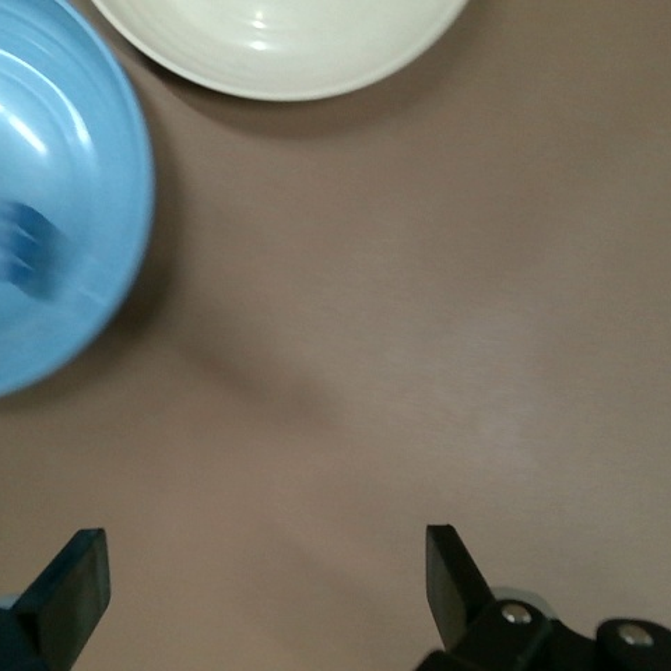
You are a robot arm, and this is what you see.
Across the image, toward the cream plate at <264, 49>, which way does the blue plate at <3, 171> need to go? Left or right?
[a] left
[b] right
b

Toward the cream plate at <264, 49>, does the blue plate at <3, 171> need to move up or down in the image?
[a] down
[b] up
b

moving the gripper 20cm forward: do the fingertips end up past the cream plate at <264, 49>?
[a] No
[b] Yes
b

